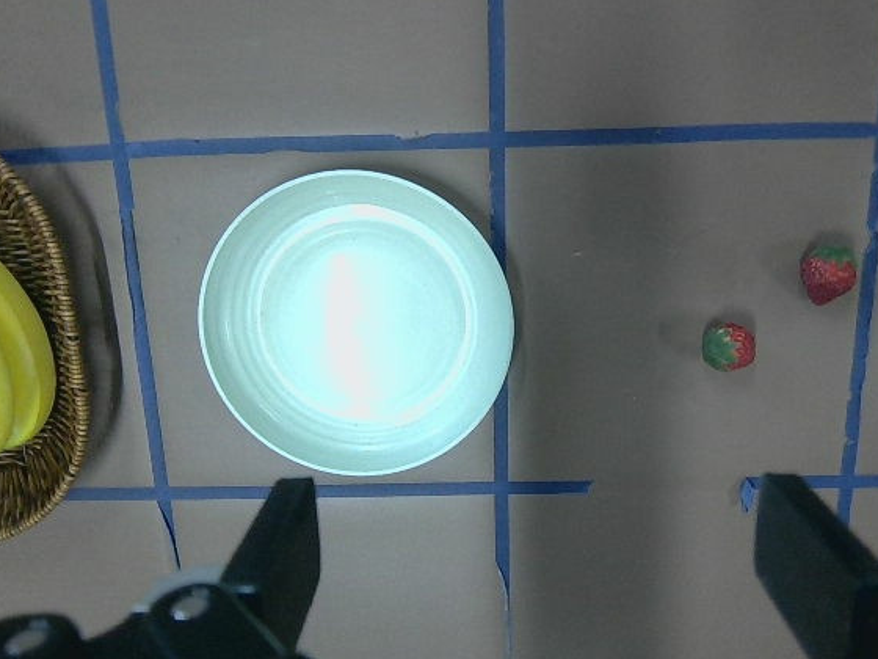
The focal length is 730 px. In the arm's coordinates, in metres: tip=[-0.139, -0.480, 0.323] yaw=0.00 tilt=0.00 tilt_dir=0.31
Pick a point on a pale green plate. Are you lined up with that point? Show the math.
Pale green plate: at (356, 305)
Going straight down, the gripper lands at: (509, 277)
Gap right in the image: about -0.099 m
Gap up in the image: about -0.015 m
Image right, in the arm's axes = (cos(yaw), sin(yaw)) = (cos(0.00), sin(0.00)) = (1.000, 0.000)
Image up, in the arm's axes = (-sin(yaw), cos(yaw)) = (0.000, 1.000)
Move = gap right * image right + gap up * image up = -0.099 * (1.000, 0.000) + (-0.015) * (0.000, 1.000) = (-0.099, -0.015) m
New position = tip + move = (-0.139, -0.480) + (-0.099, -0.015) = (-0.238, -0.495) m
Distance to move = sqrt((-0.099)^2 + (-0.015)^2) = 0.100 m
Lined up (within 0.02 m)? 0.100 >= 0.02, so no
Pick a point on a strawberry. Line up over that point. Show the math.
Strawberry: at (827, 265)
Going straight down, the gripper lands at: (509, 277)
Gap right in the image: about 0.191 m
Gap up in the image: about 0.008 m
Image right, in the arm's axes = (cos(yaw), sin(yaw)) = (cos(0.00), sin(0.00)) = (1.000, 0.000)
Image up, in the arm's axes = (-sin(yaw), cos(yaw)) = (0.000, 1.000)
Move = gap right * image right + gap up * image up = 0.191 * (1.000, 0.000) + 0.008 * (0.000, 1.000) = (0.191, 0.008) m
New position = tip + move = (-0.139, -0.480) + (0.191, 0.008) = (0.052, -0.472) m
Distance to move = sqrt(0.191^2 + 0.008^2) = 0.191 m
Lined up before moving (within 0.02 m)? 0.191 >= 0.02, so no
